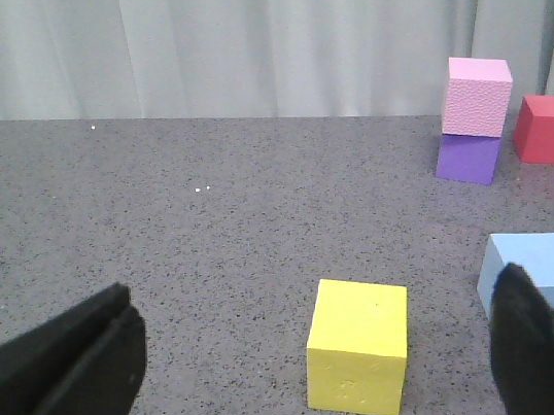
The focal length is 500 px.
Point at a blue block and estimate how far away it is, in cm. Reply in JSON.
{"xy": [548, 255], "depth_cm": 37.2}
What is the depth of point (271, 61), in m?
0.663
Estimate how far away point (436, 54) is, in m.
0.663
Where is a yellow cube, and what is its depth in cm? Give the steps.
Position in the image: (357, 336)
Edges: (351, 411), (363, 283)
Span in pixels = √((363 - 351)² + (411 - 283)²) = 129 px
True span ≈ 8.3 cm
Depth = focal length × true span / span in pixels = 500 × 8.3 / 129 = 32.2 cm
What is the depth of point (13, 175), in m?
0.575
